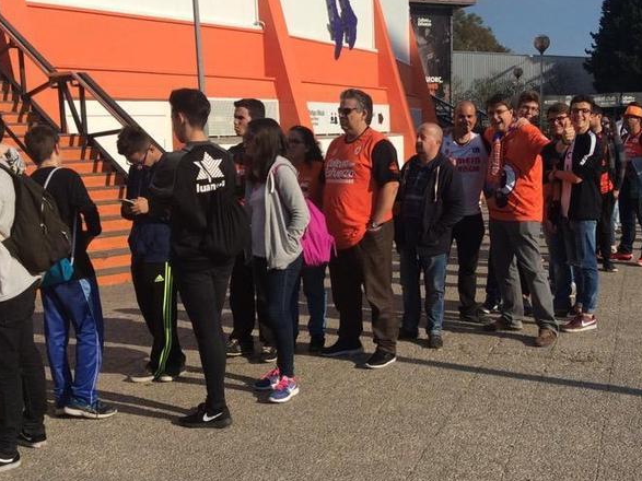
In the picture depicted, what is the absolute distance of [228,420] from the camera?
4.17m

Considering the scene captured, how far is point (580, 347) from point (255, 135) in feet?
9.60

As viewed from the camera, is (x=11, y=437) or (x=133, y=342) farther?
(x=133, y=342)

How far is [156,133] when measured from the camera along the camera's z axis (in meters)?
15.0

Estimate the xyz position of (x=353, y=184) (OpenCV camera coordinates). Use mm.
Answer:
(229, -390, 5168)

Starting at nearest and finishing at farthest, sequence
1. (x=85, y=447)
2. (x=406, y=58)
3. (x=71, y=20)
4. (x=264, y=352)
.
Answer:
(x=85, y=447) < (x=264, y=352) < (x=71, y=20) < (x=406, y=58)

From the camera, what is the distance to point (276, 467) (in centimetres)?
365

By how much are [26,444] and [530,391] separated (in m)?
2.92

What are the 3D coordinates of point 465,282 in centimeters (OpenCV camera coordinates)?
(127, 37, 653)

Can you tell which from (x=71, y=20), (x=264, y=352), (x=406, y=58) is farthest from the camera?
(x=406, y=58)

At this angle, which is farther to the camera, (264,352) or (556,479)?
(264,352)

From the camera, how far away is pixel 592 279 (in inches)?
233

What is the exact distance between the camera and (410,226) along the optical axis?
5.59 metres

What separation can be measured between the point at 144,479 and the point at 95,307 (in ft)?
4.20

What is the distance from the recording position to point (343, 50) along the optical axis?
2257 centimetres

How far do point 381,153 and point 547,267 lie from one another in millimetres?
4508

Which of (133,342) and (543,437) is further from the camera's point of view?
(133,342)

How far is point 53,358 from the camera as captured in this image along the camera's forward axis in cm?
442

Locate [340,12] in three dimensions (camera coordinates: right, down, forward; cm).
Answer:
(59, -671, 2203)

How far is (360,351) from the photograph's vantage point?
561 centimetres

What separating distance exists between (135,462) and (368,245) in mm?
2245

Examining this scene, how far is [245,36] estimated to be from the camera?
1750 cm

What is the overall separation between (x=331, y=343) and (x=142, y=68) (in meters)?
10.6
